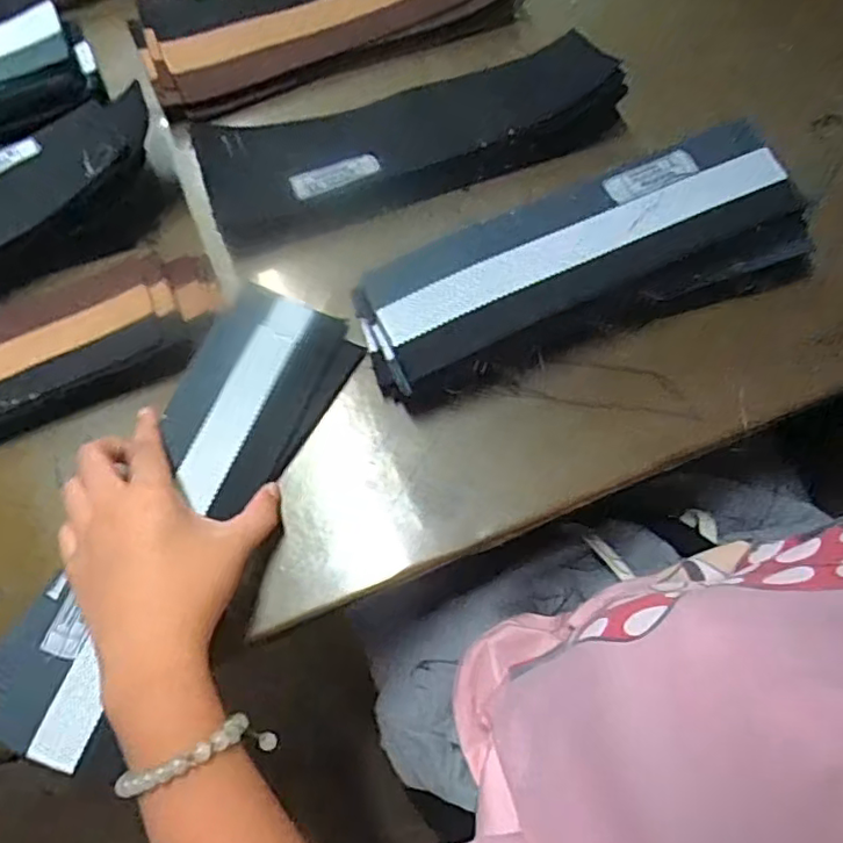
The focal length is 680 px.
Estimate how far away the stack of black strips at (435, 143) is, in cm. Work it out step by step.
Edges: (207, 192), (627, 88)
Actual size ≈ 31.0 cm
Apparent size = √((627 − 207)² + (192 − 88)²) = 433 px
Distance from the camera = focal length × actual size ÷ apparent size = 680 × 31.0 ÷ 433 = 48.7 cm
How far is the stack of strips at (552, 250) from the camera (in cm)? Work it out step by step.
Edges: (365, 341), (796, 187)
Actual size ≈ 29.6 cm
Apparent size = √((796 − 365)² + (341 − 187)²) = 458 px
Distance from the camera = focal length × actual size ÷ apparent size = 680 × 29.6 ÷ 458 = 43.9 cm
